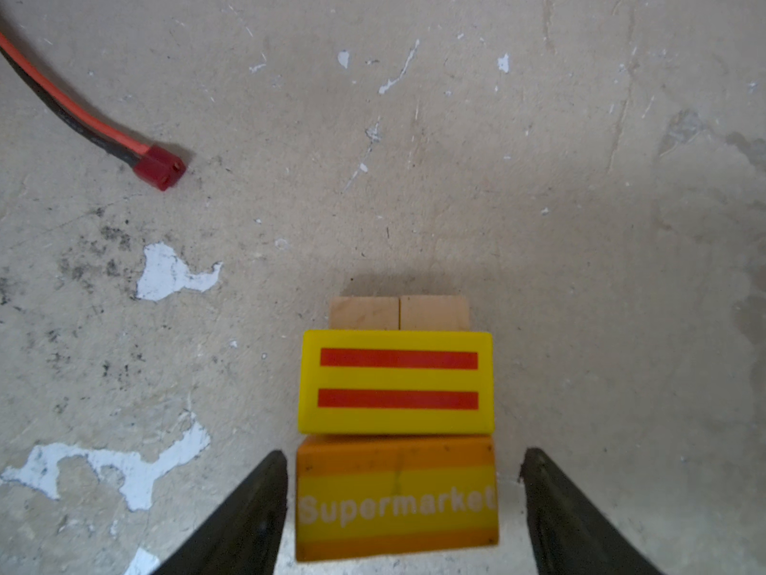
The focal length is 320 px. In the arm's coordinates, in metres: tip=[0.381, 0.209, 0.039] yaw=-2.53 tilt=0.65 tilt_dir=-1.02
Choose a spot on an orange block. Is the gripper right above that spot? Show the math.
Orange block: at (396, 502)
Spot straight below the gripper: (400, 470)
Error right in the picture: about -0.001 m
Error up in the picture: about -0.005 m
Picture right, in the arm's axes = (cos(yaw), sin(yaw)) = (cos(-2.53), sin(-2.53)) = (-0.819, -0.574)
Picture up, in the arm's axes = (-sin(yaw), cos(yaw)) = (0.574, -0.819)
Move = error right * picture right + error up * picture up = -0.001 * (-0.819, -0.574) + (-0.005) * (0.574, -0.819) = (-0.002, 0.005) m
Goal = tip + move = (0.381, 0.209) + (-0.002, 0.005) = (0.379, 0.214) m
Length of the move = sqrt((-0.002)^2 + 0.005^2) = 0.005 m
Lined up (within 0.02 m)? 0.005 < 0.02, so yes
